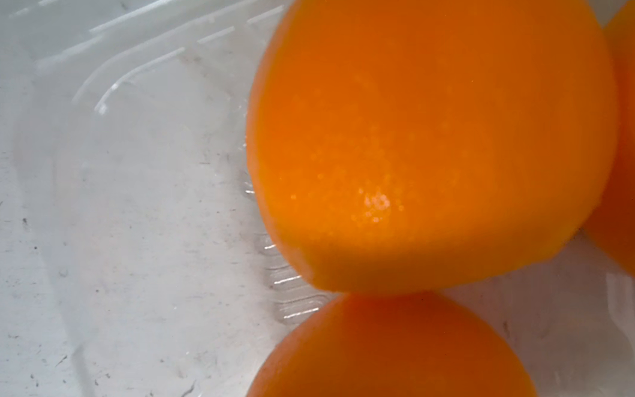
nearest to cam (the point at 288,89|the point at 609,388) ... The point at 288,89
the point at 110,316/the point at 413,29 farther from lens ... The point at 110,316
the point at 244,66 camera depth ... 6.1 in
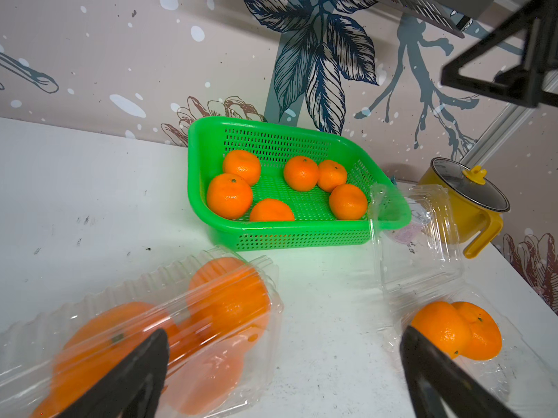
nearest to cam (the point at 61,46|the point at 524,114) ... The point at 61,46
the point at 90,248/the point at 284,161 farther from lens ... The point at 284,161
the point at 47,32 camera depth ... 15.4 in
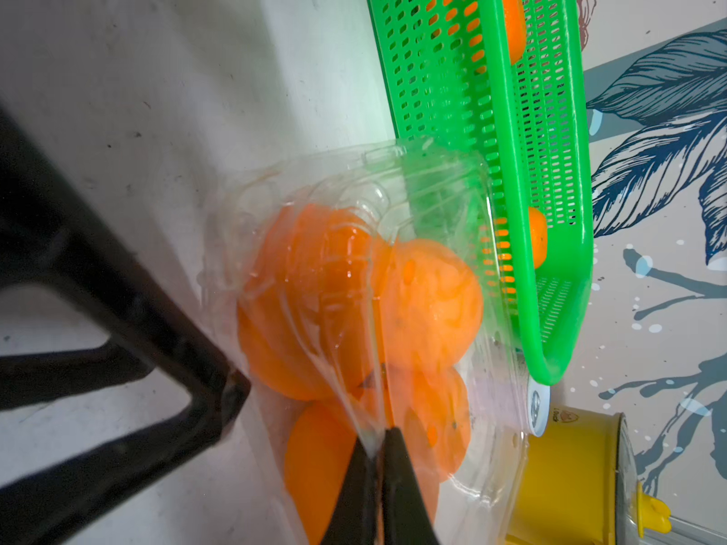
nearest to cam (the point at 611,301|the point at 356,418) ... The point at 356,418
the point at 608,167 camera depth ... 15.5 in
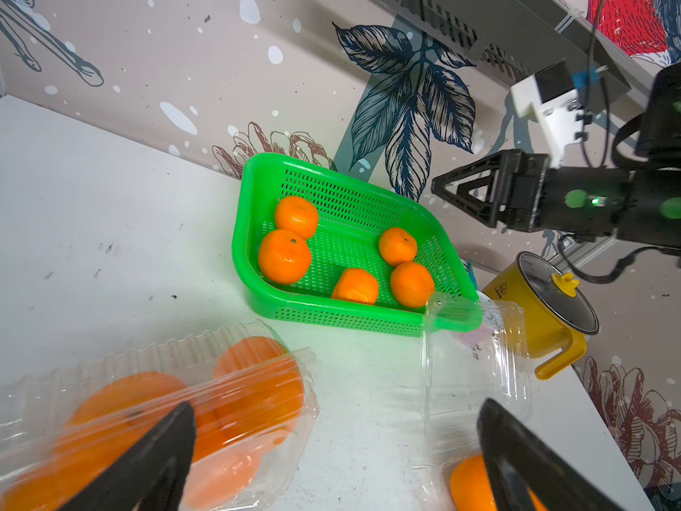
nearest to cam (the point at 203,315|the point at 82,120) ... The point at 203,315
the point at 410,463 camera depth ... 13.8 in
